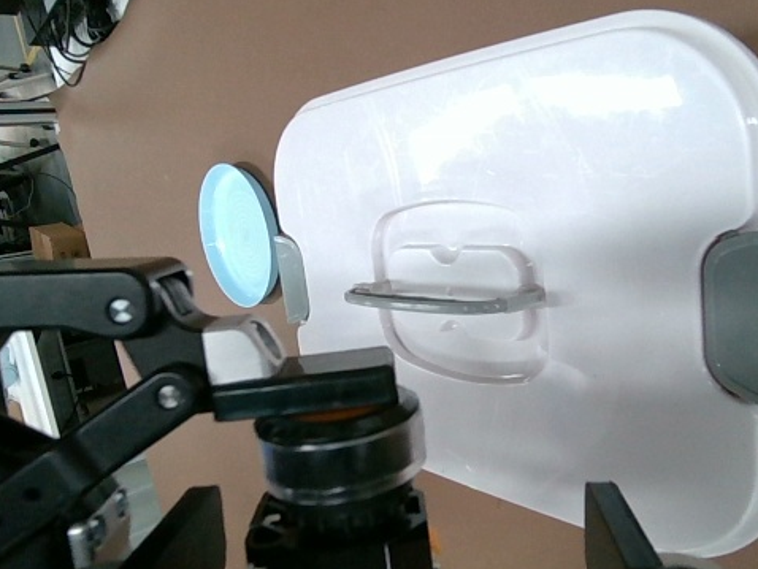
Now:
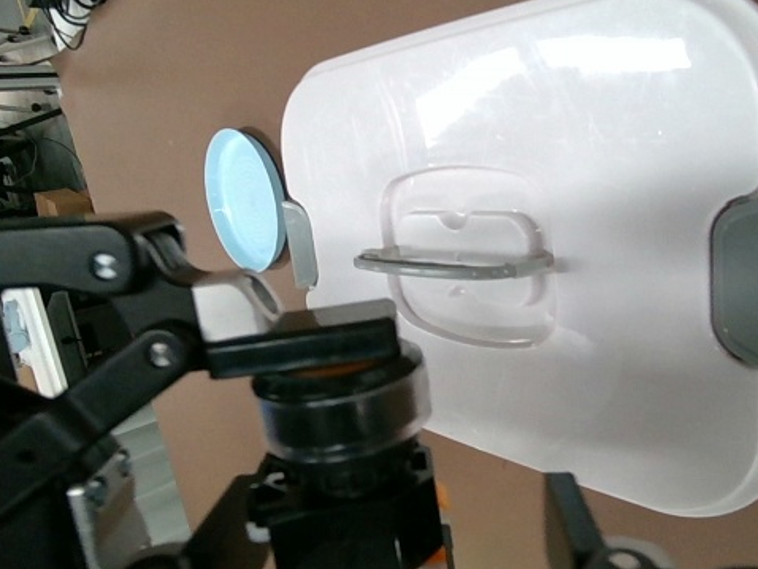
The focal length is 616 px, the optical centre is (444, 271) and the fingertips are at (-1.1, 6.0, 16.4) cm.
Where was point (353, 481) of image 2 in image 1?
[350, 524]
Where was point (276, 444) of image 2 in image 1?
[276, 486]
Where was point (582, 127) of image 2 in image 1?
[572, 162]
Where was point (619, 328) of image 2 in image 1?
[612, 363]
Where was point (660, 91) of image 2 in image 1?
[648, 126]
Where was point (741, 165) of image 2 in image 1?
[729, 200]
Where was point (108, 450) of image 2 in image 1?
[108, 490]
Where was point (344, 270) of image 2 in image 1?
[336, 305]
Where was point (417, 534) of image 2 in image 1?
out of view
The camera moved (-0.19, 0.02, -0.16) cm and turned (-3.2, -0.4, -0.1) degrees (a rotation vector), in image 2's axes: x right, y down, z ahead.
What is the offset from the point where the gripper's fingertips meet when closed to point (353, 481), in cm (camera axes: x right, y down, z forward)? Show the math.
Match in image 1: (350, 524)
Lens distortion: small
With the camera's turn undone = (350, 524) rotated by (3.2, 0.4, 0.1) degrees = (356, 484)
Disparity in x = 356 − 353 = 3 px, too small to triangulate
Estimated depth ≈ 14.7 cm
Right of the camera = (x − centre x) × depth ÷ focal length = (353 − 444) × 14.7 ÷ 616 = -2.2 cm
Down from the camera = (y − centre y) × depth ÷ focal length = (481 − 271) × 14.7 ÷ 616 = 5.0 cm
From the fingertips = (right, down, depth) − fingertips = (-2.2, 5.0, 14.7) − (-1.1, 6.0, 16.4) = (-1.1, -1.0, -1.7) cm
Between the fingers? maybe
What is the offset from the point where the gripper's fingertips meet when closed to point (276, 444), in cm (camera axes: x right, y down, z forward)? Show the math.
Match in image 1: (276, 486)
Lens distortion: small
With the camera's turn undone = (276, 486) rotated by (3.2, 0.4, 0.1) degrees = (283, 447)
Disparity in x = 283 − 276 = 7 px, too small to triangulate
Estimated depth ≈ 15.2 cm
Right of the camera = (x − centre x) × depth ÷ focal length = (276 − 444) × 15.2 ÷ 616 = -4.1 cm
Down from the camera = (y − centre y) × depth ÷ focal length = (444 − 271) × 15.2 ÷ 616 = 4.3 cm
From the fingertips = (right, down, depth) − fingertips = (-4.1, 4.3, 15.2) − (-1.1, 6.0, 16.4) = (-3.0, -1.7, -1.2) cm
Between the fingers? no
